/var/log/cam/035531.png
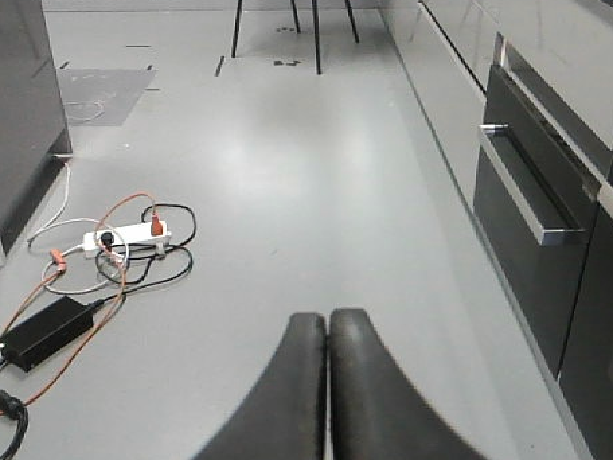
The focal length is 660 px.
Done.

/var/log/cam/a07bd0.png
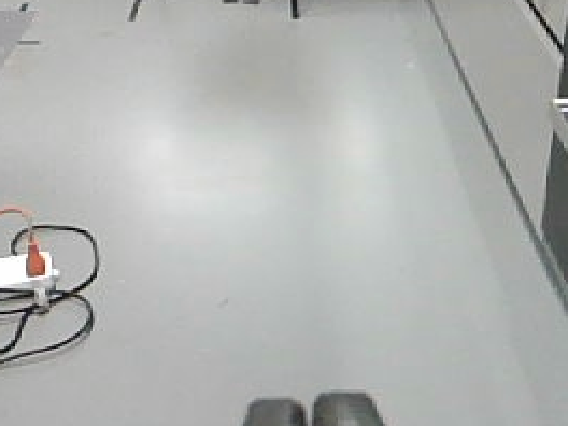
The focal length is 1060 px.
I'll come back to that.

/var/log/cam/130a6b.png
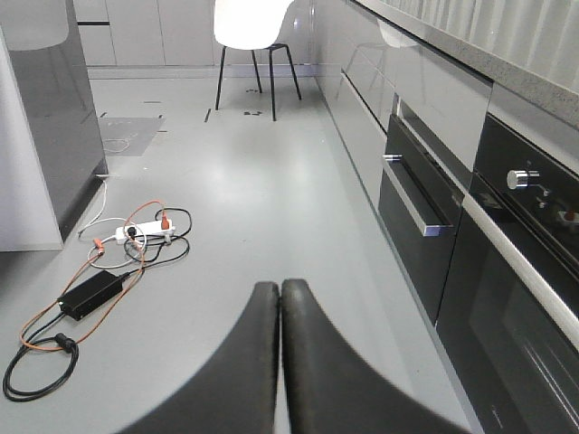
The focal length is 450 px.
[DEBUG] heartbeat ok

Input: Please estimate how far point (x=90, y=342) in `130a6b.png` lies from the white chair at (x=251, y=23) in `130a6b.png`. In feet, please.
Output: About 7.2 feet apart.
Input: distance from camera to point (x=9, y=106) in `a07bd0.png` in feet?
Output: Roughly 8.0 feet from the viewpoint.
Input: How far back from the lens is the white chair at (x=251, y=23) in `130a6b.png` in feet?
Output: 9.4 feet.
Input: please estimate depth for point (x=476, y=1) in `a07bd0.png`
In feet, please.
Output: About 7.3 feet from the camera.
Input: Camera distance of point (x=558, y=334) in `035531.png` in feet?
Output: 4.0 feet from the camera.
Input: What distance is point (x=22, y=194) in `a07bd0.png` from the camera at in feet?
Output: Close to 6.8 feet.
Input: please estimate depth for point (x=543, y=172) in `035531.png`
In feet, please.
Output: Point (x=543, y=172) in `035531.png` sits about 4.0 feet away.
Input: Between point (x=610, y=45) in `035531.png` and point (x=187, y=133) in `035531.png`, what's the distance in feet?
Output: roughly 5.6 feet
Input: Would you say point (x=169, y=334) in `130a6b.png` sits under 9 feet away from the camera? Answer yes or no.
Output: Yes
